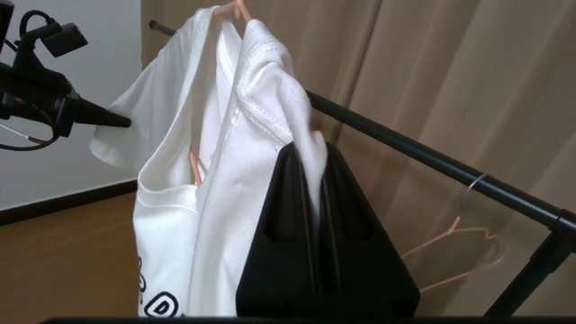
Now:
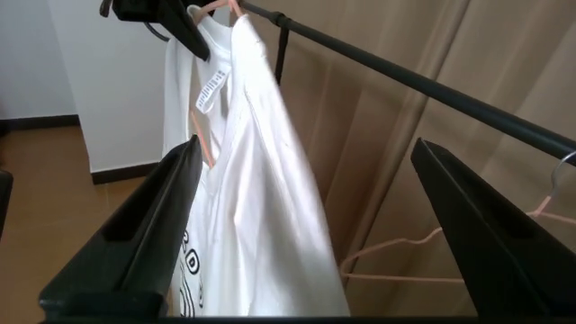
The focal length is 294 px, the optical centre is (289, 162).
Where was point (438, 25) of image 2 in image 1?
[350, 55]
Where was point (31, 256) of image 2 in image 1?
out of view
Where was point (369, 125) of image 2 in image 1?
hidden
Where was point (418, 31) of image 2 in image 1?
[333, 58]
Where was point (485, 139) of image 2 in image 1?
[396, 158]
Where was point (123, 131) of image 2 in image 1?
[3, 160]
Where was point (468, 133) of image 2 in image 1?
[382, 154]
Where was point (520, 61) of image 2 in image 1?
[419, 91]
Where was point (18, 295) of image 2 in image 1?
out of view
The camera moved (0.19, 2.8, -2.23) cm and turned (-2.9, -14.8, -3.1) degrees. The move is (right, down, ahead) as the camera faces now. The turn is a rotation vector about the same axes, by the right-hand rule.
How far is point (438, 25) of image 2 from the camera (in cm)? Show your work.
Same point in image 1: (350, 55)
Lens distortion: small
With the camera's turn undone = (350, 55) rotated by (2.9, 14.8, 3.1) degrees = (445, 32)
Shift in x = 445 − 438 = 7 px, too small to triangulate
Estimated depth ≈ 67.0 cm
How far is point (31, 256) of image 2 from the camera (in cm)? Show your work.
Same point in image 1: out of view, so can't triangulate
Estimated depth ≈ 128.6 cm
